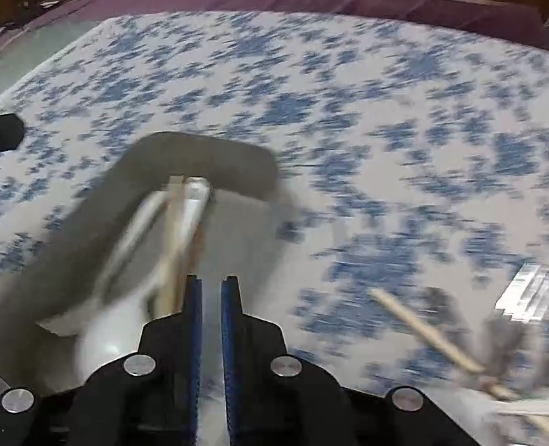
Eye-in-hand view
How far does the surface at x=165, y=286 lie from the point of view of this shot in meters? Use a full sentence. The distance from the camera to the surface at x=165, y=286 is 0.247 meters.
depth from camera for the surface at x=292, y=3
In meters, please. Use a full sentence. The picture puts the surface at x=292, y=3 at a depth of 0.913 meters.
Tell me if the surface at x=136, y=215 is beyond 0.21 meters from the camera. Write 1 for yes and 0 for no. 1
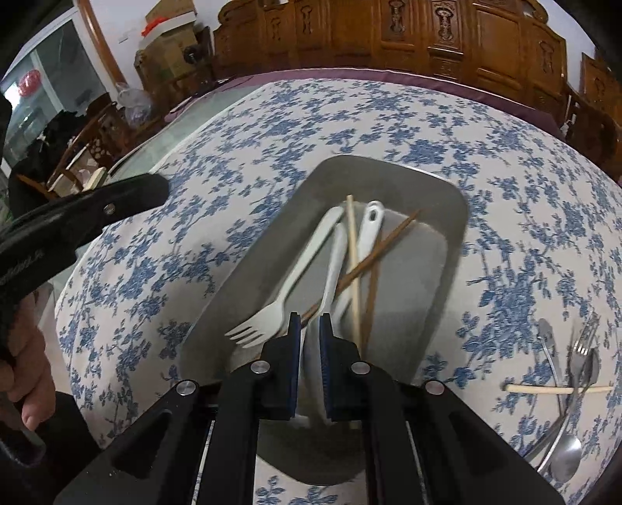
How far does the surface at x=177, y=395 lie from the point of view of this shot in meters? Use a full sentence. The distance from the camera to the surface at x=177, y=395 is 0.060 meters.
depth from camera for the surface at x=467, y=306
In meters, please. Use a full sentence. The picture puts the surface at x=467, y=306 at a depth of 0.152 meters.
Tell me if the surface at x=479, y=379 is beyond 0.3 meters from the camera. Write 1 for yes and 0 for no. 0
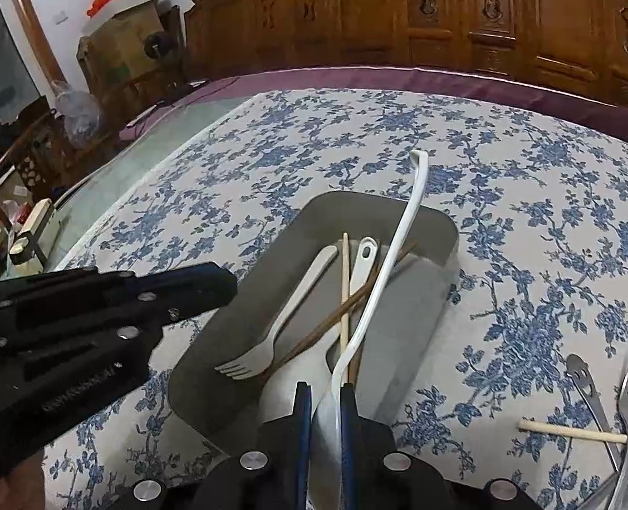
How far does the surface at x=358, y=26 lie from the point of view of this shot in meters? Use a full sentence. The distance from the camera to the surface at x=358, y=26 is 1.101 meters.
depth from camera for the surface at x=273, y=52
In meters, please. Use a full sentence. The picture puts the surface at x=273, y=52 at a depth of 1.355 meters.
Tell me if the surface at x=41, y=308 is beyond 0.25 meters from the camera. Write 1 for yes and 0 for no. 0
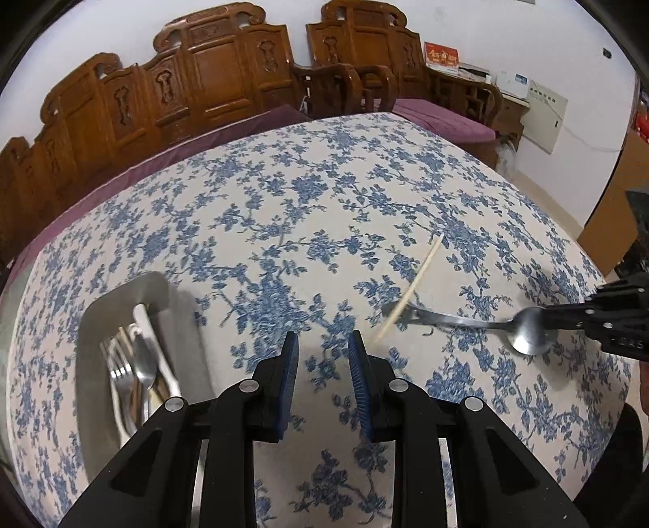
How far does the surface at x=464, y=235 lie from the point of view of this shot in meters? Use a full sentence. The distance from the camera to the surface at x=464, y=235 is 0.266 meters.
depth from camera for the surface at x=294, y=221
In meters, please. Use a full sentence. The picture puts the surface at x=294, y=221 at a depth of 0.289 meters.
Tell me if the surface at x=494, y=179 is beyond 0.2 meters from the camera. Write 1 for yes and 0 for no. 1
